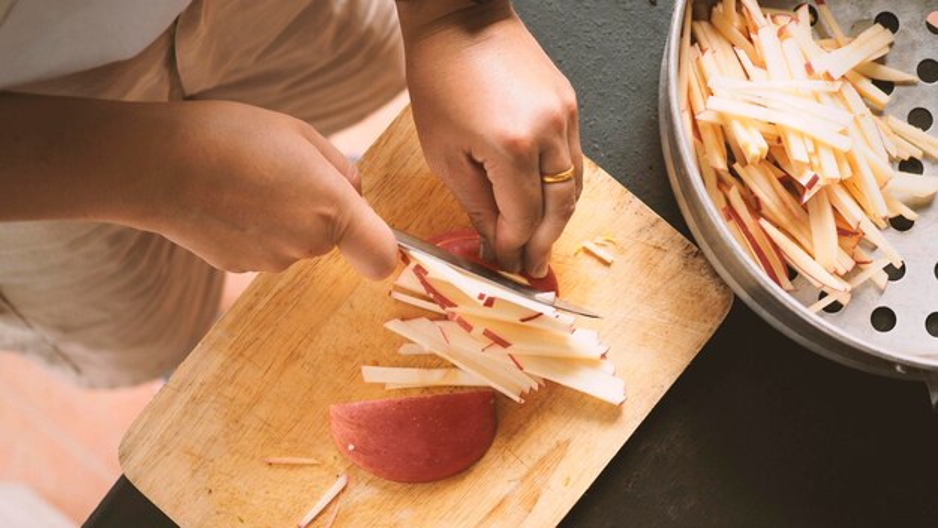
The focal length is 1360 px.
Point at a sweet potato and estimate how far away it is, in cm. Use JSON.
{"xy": [415, 434], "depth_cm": 79.2}
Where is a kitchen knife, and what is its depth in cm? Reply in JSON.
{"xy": [487, 275], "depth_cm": 76.1}
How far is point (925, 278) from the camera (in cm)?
78.7
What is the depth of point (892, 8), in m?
0.81
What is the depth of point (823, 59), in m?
0.79
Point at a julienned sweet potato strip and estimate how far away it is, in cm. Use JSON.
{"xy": [781, 120], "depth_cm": 75.8}
